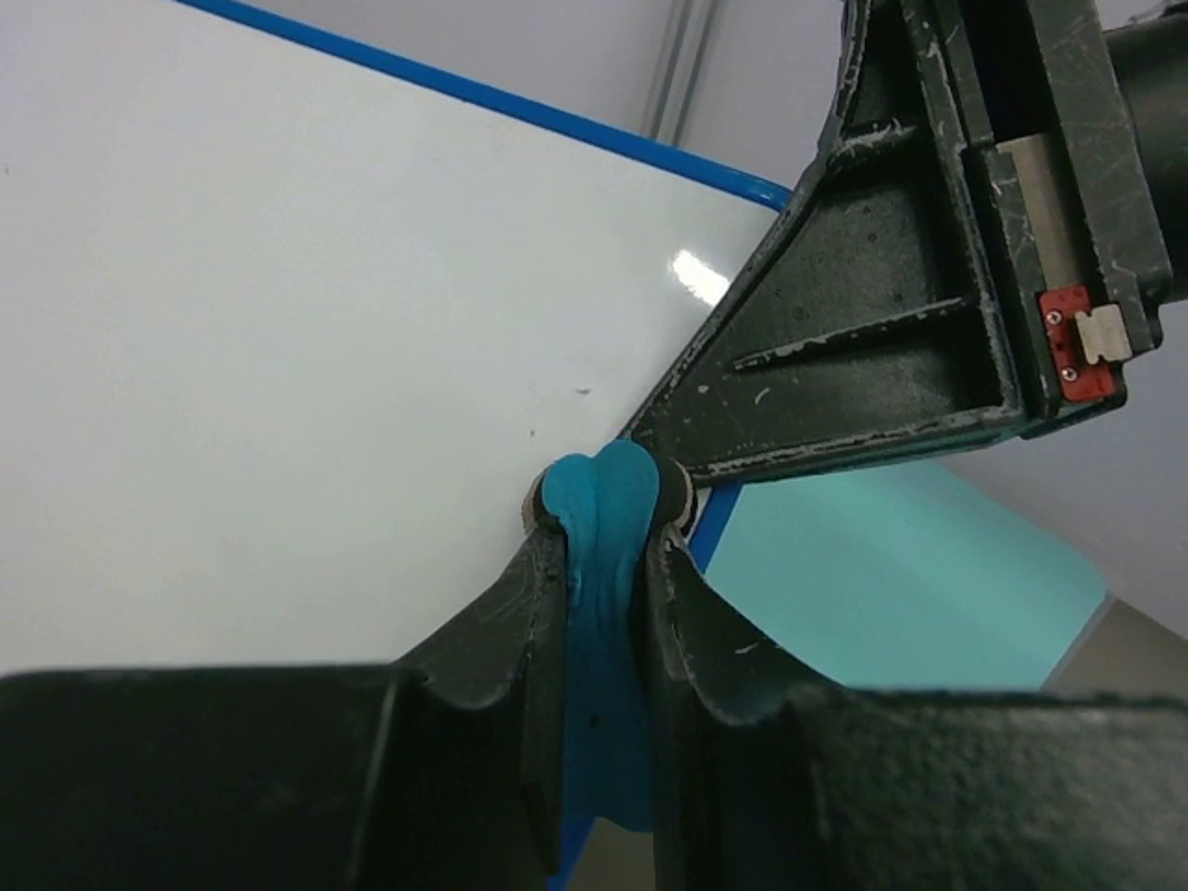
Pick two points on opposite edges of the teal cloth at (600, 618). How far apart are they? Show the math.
True size: about 6.5 cm
Edge pixels: (600, 453), (600, 815)
Size in the image = 815 - 453 = 362 px
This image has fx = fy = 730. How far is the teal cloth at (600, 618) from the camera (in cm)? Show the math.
Depth = focal length * true size / size in the image = 730 * 6.5 / 362 = 13.1 cm
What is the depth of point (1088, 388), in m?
0.120
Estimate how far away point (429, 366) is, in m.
0.172
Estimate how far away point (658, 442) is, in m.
0.157
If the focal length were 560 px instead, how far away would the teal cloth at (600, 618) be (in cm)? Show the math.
Depth = focal length * true size / size in the image = 560 * 6.5 / 362 = 10.1 cm
